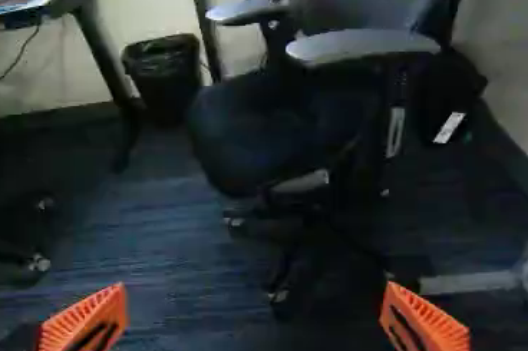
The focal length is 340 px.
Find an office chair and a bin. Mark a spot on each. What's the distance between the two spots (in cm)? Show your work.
Office chair: at (313, 101), depth ~ 86.0 cm
Bin: at (164, 75), depth ~ 169.4 cm
Gap across the image ~ 70.6 cm
Depth gap = 169.4 - 86.0 = 83.4 cm
Distance = sqrt(gap across the image**2 + depth gap**2) = sqrt(70.6**2 + 83.4**2) = 109.3 cm
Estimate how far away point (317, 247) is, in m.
1.213
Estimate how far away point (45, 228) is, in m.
1.481
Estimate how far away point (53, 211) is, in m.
1.555
